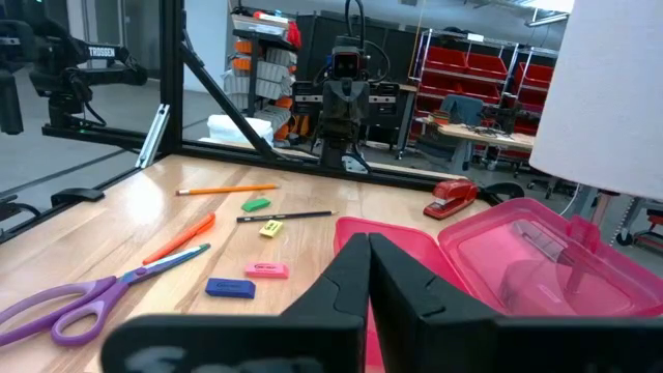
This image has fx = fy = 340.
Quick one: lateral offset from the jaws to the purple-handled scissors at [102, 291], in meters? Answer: 0.230 meters to the left, roughly.
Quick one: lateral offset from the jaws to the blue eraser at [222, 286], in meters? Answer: 0.128 meters to the left, roughly.
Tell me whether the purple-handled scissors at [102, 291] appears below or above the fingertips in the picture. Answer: The purple-handled scissors at [102, 291] appears below the fingertips in the picture.
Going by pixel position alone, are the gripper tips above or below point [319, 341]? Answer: In the image, the gripper tips are above point [319, 341].
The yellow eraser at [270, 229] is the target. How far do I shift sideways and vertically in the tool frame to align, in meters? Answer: Go 0.102 meters to the left and 0.170 meters down.
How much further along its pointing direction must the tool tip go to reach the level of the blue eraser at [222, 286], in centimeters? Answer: Still 19.6 centimeters.
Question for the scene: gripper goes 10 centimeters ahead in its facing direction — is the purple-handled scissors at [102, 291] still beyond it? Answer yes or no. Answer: Yes
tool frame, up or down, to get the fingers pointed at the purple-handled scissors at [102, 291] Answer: It's down.
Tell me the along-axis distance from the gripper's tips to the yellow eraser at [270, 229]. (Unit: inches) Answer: That'd be 13.3 inches.
